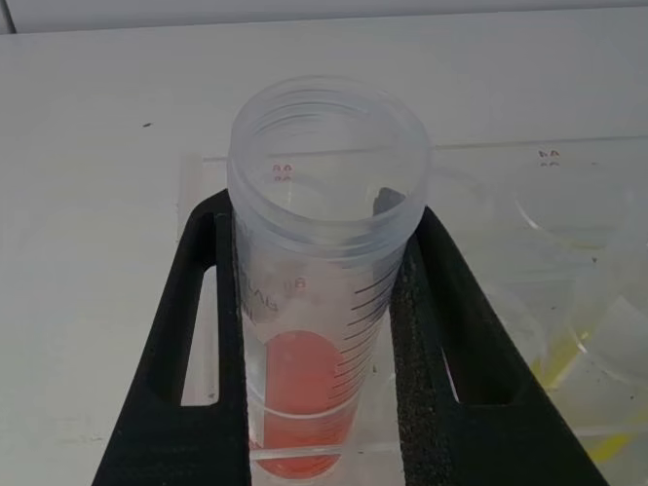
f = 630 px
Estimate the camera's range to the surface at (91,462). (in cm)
18.7 cm
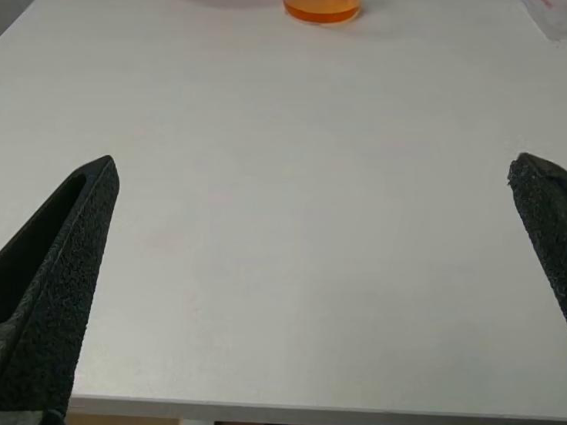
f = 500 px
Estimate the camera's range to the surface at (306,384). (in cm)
22.0 cm
